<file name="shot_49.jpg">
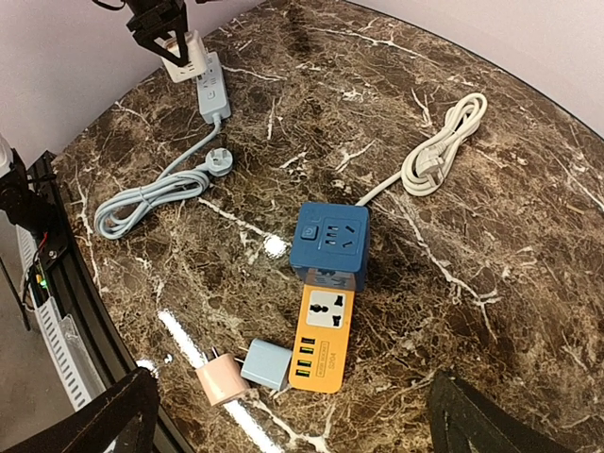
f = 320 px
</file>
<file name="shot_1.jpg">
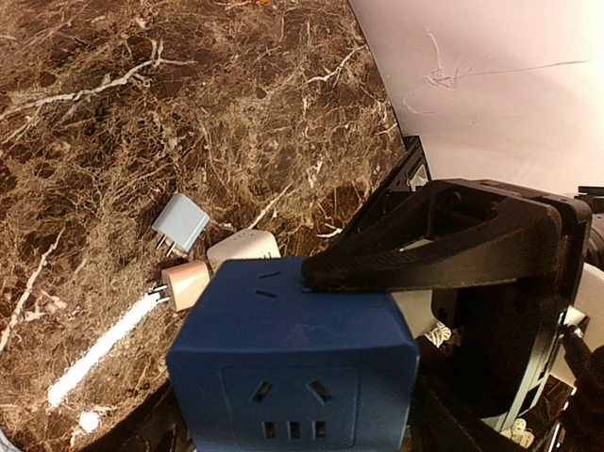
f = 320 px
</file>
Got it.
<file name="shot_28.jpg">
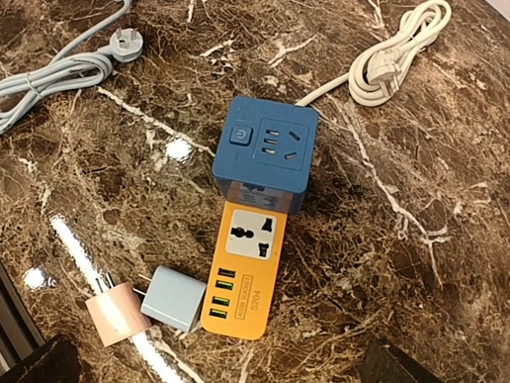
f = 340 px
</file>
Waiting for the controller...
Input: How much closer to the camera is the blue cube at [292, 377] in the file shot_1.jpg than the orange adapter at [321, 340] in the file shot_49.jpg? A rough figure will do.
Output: 217 millimetres
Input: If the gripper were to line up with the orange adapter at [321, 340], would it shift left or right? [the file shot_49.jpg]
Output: right
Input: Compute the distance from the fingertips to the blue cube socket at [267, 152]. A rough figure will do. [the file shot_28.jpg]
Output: approx. 137 millimetres
